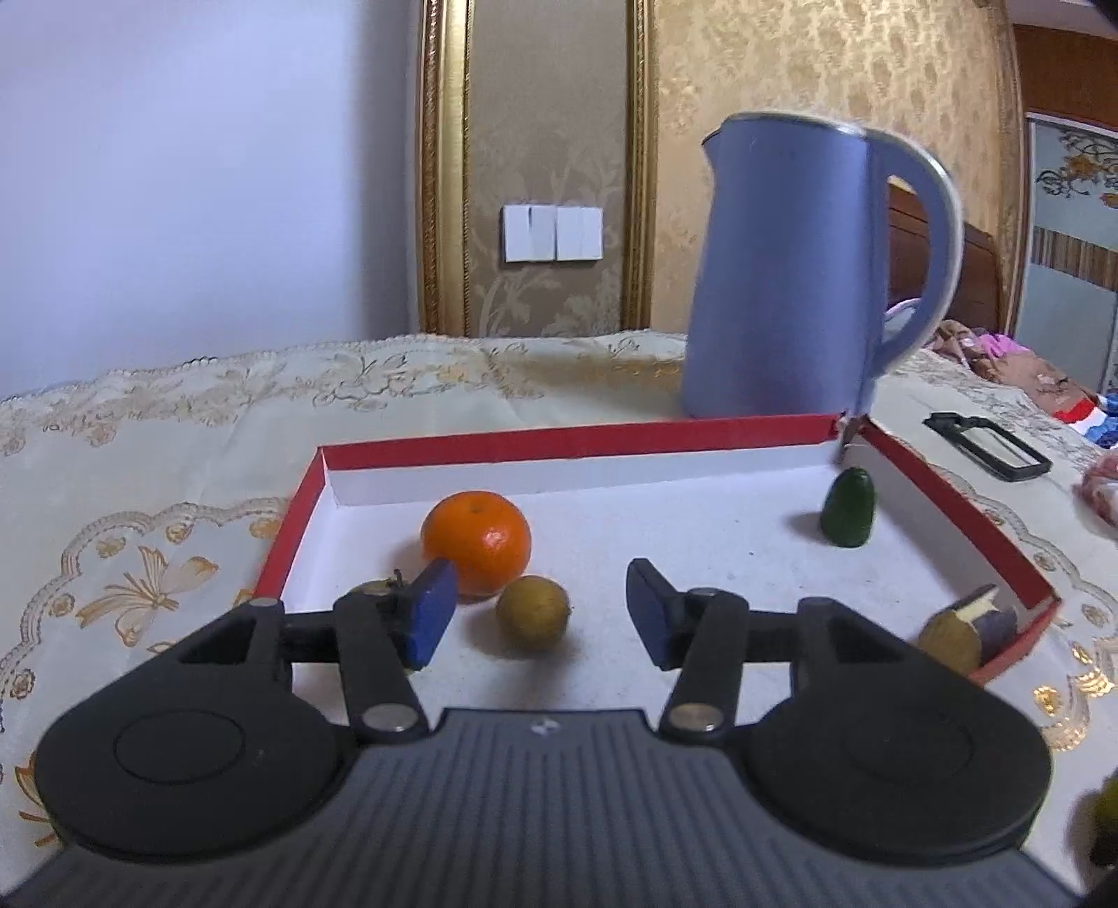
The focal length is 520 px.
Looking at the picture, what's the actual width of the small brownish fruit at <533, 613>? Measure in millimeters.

25mm.

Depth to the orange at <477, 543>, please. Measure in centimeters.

19.0cm.

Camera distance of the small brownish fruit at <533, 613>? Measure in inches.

6.6in.

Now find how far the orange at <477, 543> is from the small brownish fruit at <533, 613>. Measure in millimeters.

37mm.

